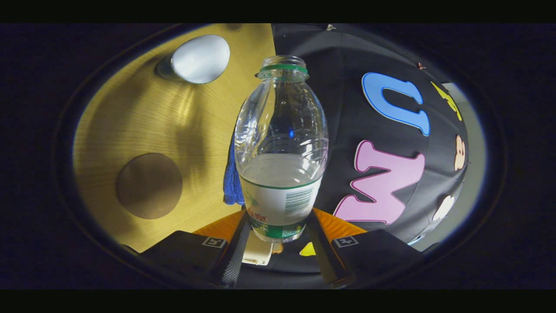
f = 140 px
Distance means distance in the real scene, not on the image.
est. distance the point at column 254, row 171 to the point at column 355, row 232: 3.7 inches.
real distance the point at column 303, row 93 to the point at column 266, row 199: 3.3 inches.
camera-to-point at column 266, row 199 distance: 3.9 inches.
